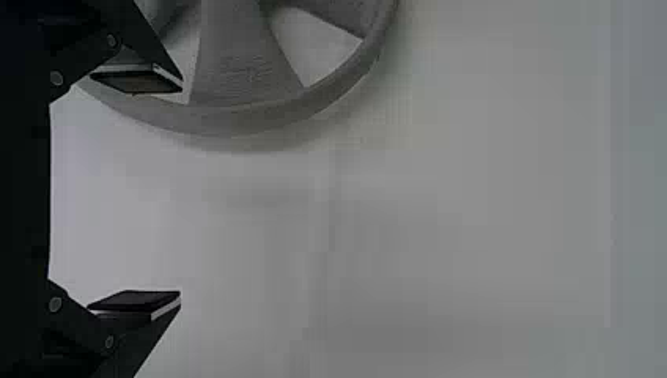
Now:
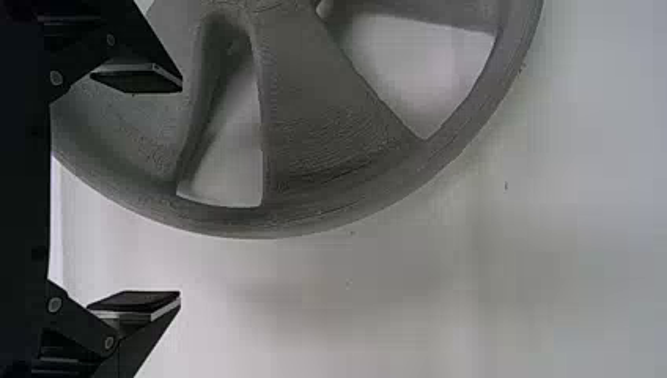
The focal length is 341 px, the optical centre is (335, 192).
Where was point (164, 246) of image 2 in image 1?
[91, 134]
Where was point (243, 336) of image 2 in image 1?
[144, 214]
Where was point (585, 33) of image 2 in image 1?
[425, 59]
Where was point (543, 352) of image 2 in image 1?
[366, 254]
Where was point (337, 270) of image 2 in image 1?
[232, 175]
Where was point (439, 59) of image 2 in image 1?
[332, 49]
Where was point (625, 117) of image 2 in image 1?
[439, 114]
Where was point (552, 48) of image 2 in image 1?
[404, 62]
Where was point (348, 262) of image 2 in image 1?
[241, 171]
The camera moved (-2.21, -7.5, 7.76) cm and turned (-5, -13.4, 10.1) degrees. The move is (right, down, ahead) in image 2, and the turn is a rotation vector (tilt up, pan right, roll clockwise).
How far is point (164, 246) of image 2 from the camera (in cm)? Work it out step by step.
Same point in image 1: (91, 134)
Lens distortion: small
Without the rotation = (91, 134) rotated by (5, 13.4, -10.1) degrees = (186, 145)
Parallax in y = 145 - 246 = -101 px
Pixels from centre = 145 - 192 = -47 px
Depth = (focal length * move down - pixels from centre * move ahead) / parallax = (341 * (-7.5) - (-47) * 7.76) / (-101) = (-2557.5 - (-364.72)) / (-101) = -2192.78 / (-101) = 21.7 cm
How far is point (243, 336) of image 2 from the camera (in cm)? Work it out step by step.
Same point in image 1: (144, 214)
Lens distortion: small
Without the rotation = (144, 214) rotated by (5, 13.4, -10.1) degrees = (242, 207)
Parallax in y = 207 - 336 = -129 px
Pixels from centre = 207 - 192 = 15 px
Depth = (focal length * move down - pixels from centre * move ahead) / parallax = (341 * (-7.5) - 15 * 7.76) / (-129) = (-2557.5 - 116.4) / (-129) = -2673.9 / (-129) = 20.7 cm
